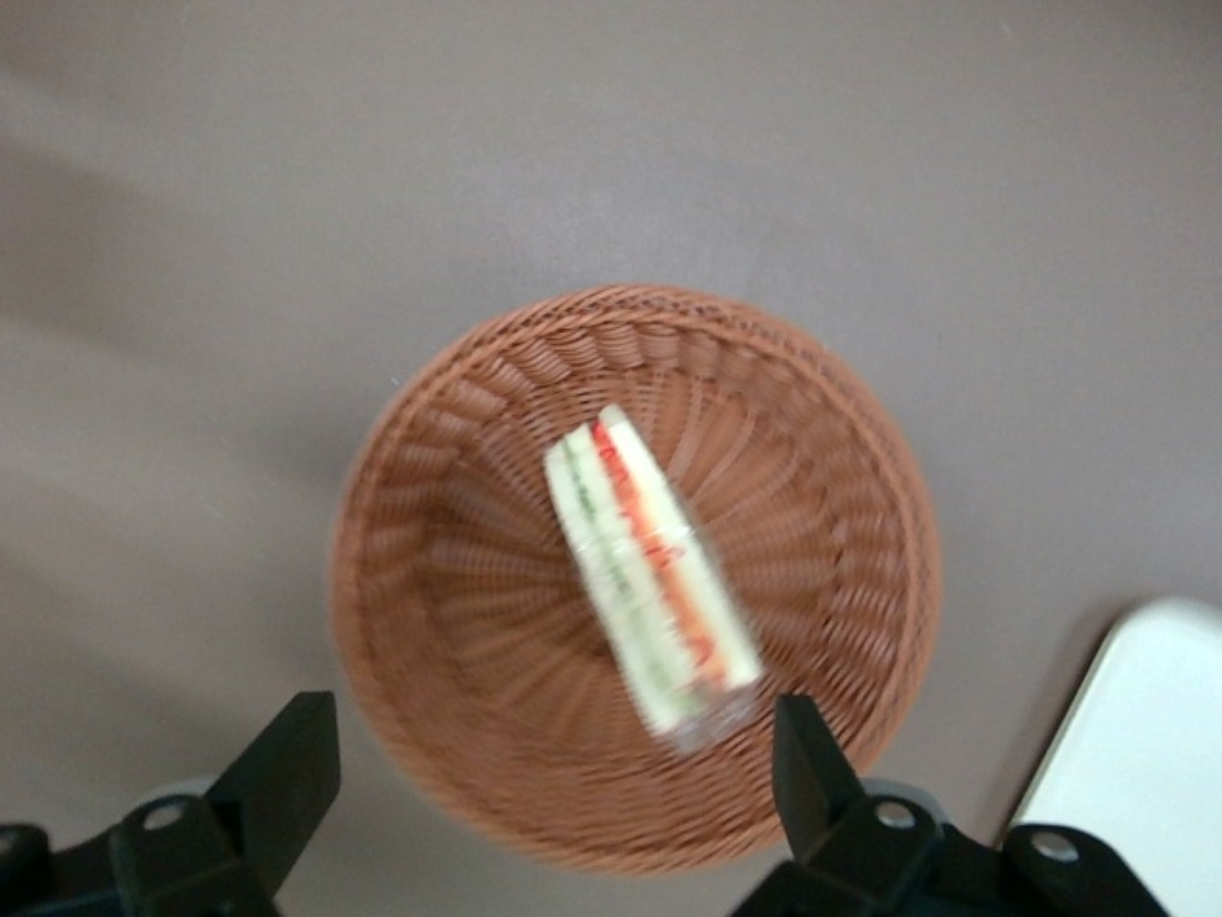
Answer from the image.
- the sandwich long side: 6.1 inches.
- the sandwich/the tray farther from lens: The tray.
- the sandwich width estimate: 2.0 inches.
- line length the tray at pixel (1146, 763) to the sandwich at pixel (648, 574): 13.3 inches.
